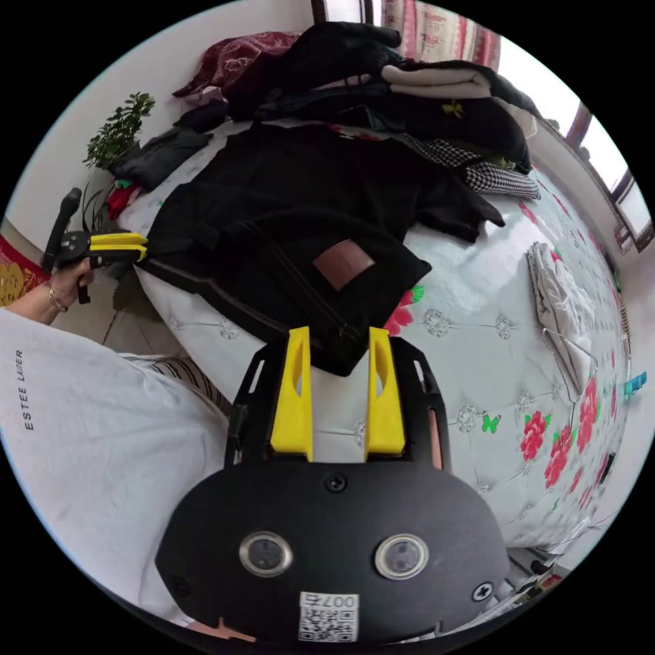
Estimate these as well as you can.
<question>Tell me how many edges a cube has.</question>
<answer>A cube has 12 edges.</answer>
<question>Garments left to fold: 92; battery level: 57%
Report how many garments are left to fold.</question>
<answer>There are 92 garments left to fold.</answer>
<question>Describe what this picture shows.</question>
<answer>A fisheye view shows a black gripper with yellow fingers over a white floral bed with a black garment spread on it and a pile of clothes behind, while a person on the left holds a second gripper.</answer>
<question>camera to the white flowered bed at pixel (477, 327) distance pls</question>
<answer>Seen from the camera, the white flowered bed at pixel (477, 327) lies at a depth of 22.3 cm.</answer>
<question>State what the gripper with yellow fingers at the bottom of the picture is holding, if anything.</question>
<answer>The gripper's yellow fingers are open and are not holding anything.</answer>
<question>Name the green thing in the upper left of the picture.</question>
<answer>A leafy plant</answer>
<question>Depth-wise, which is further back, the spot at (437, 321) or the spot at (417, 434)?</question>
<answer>Seen from the camera, of the spot at (437, 321) and the spot at (417, 434) the further one is the spot at (437, 321).</answer>
